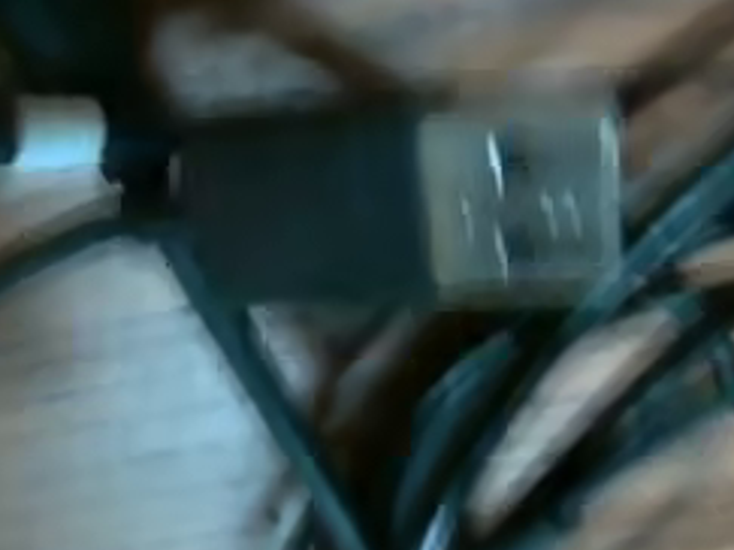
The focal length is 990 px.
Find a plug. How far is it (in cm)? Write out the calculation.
Location: (391, 203)
Endpoints: (186, 210), (617, 199)
Size in the image = sqrt((617 - 186)**2 + (210 - 199)**2) = 431 px
Physical size ~ 3.0 cm
Distance from the camera = focal length * physical size / size in the image = 990 * 3.0 / 431 = 6.9 cm
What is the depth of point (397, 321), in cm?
10.2
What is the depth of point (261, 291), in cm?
7.2
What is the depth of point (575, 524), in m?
0.128
